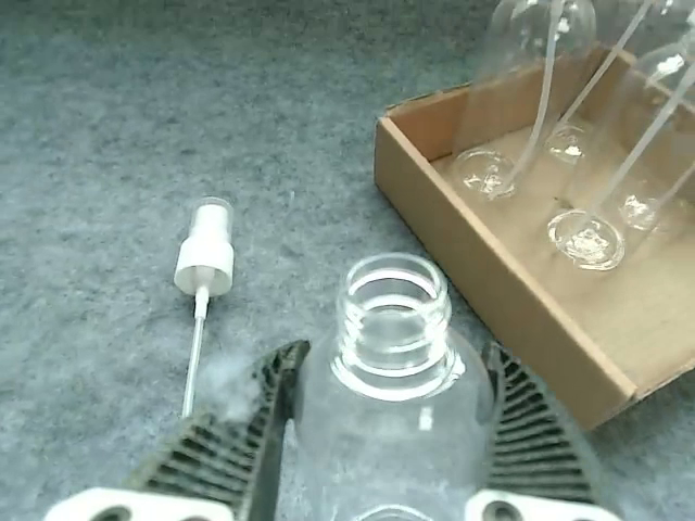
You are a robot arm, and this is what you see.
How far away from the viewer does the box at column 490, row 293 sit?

192 mm.

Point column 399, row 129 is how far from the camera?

217 mm.

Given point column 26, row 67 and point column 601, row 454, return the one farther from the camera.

Point column 26, row 67.

